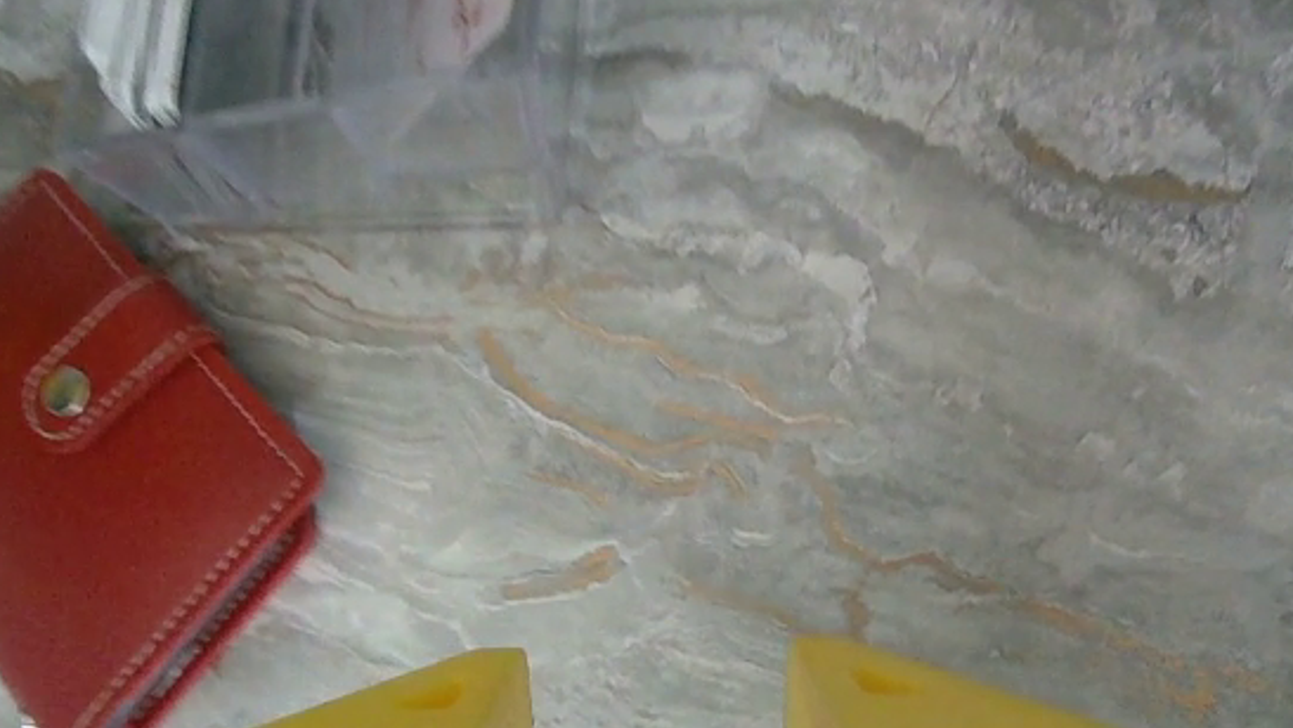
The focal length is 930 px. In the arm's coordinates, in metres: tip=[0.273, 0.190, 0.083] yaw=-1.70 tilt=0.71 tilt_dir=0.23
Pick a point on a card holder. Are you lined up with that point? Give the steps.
Card holder: at (91, 478)
Where the gripper would land, going straight down: (776, 625)
Offset right in the image ≈ -0.131 m
Offset up in the image ≈ 0.029 m
Image right, in the arm's axes = (cos(yaw), sin(yaw)) = (cos(-1.70), sin(-1.70)) = (-0.129, -0.992)
Image up, in the arm's axes = (-sin(yaw), cos(yaw)) = (0.992, -0.129)
Move = offset right × image right + offset up × image up = -0.131 × (-0.129, -0.992) + 0.029 × (0.992, -0.129) = (0.046, 0.126) m
Goal = tip + move = (0.273, 0.190) + (0.046, 0.126) = (0.319, 0.316) m
Distance to move = √(0.046² + 0.126²) = 0.134 m
Lined up (within 0.02 m)? 0.134 ≥ 0.02, so no
